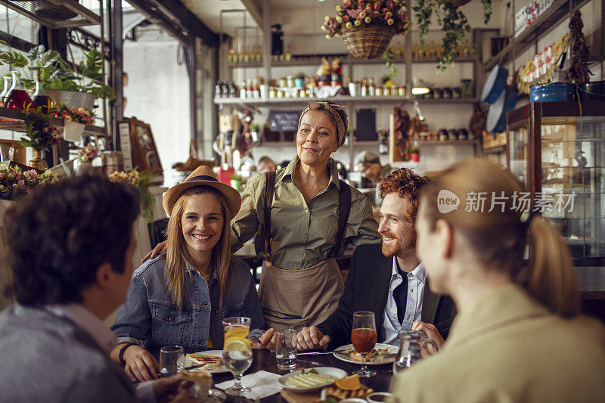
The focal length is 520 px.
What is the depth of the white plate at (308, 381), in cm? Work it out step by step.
Opposite edges: (282, 387), (346, 372)
True size ≈ 20.2 cm
Apparent size = √((346 - 282)² + (387 - 372)²) = 66 px
Distance from the camera = focal length × true size / apparent size = 520 × 20.2 / 66 = 159.2 cm
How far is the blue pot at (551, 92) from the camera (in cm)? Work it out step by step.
Opposite edges: (529, 93), (573, 91)
True size ≈ 34.6 cm
Apparent size = √((573 - 529)² + (93 - 91)²) = 44 px
Distance from the camera = focal length × true size / apparent size = 520 × 34.6 / 44 = 408.9 cm
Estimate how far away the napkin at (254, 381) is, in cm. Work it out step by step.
Opposite edges: (225, 392), (281, 375)
True size ≈ 17.7 cm
Apparent size = √((281 - 225)² + (392 - 375)²) = 59 px
Distance from the camera = focal length × true size / apparent size = 520 × 17.7 / 59 = 156.0 cm
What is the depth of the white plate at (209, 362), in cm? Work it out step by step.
Opposite edges: (185, 363), (222, 361)
True size ≈ 12.5 cm
Apparent size = √((222 - 185)² + (363 - 361)²) = 37 px
Distance from the camera = focal length × true size / apparent size = 520 × 12.5 / 37 = 175.7 cm
